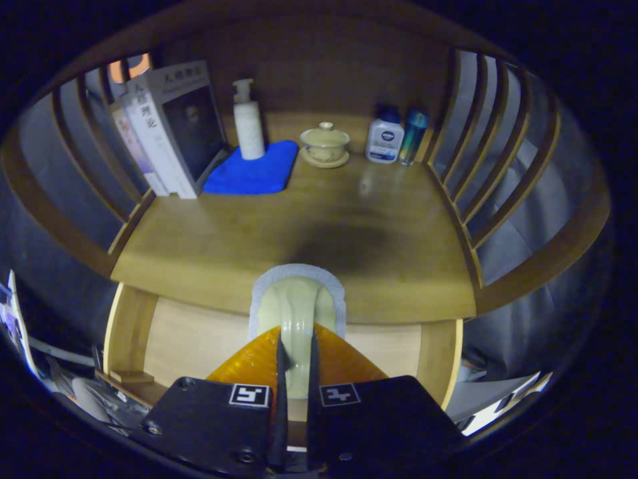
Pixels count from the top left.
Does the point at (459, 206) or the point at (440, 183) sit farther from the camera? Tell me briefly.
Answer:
That's the point at (440, 183).
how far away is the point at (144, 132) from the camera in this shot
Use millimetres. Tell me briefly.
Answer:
196 millimetres from the camera.
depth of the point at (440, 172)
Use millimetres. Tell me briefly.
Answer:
Maybe 355 millimetres.
